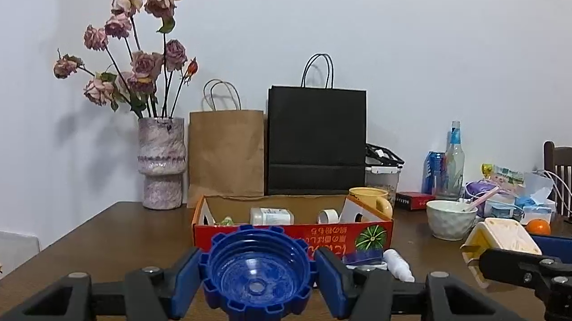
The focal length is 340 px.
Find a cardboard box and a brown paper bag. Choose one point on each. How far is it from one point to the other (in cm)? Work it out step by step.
Cardboard box: at (360, 228), depth ≈ 52.3 cm
Brown paper bag: at (225, 138), depth ≈ 89.0 cm
Offset in the image plane ≈ 31.2 cm
Depth offset = 89.0 − 52.3 = 36.7 cm
Distance = √(offset in the image plane² + depth offset²) = √(31.2² + 36.7²) = 48.2 cm
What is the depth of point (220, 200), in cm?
72.8
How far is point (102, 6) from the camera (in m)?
0.883
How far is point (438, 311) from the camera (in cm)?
7.2
